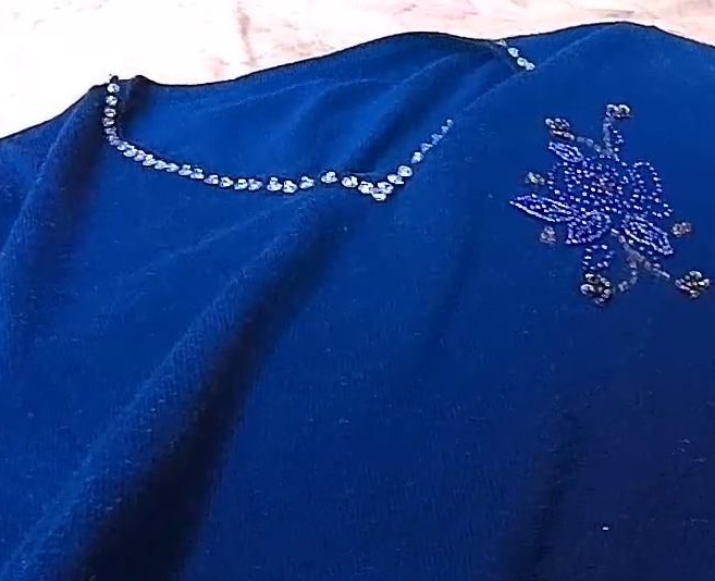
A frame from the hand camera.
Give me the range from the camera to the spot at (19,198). Approximately 290 millimetres.
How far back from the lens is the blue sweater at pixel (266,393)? Roughly 209 millimetres.
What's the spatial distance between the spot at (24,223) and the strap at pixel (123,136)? I can't tell, because I don't see any strap.
